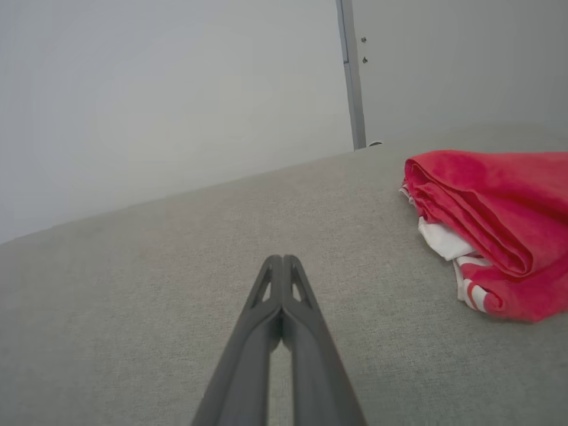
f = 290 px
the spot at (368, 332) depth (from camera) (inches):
8.2
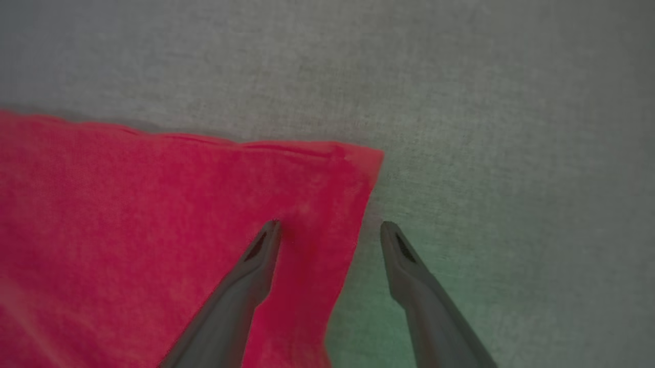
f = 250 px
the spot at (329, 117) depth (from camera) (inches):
5.0
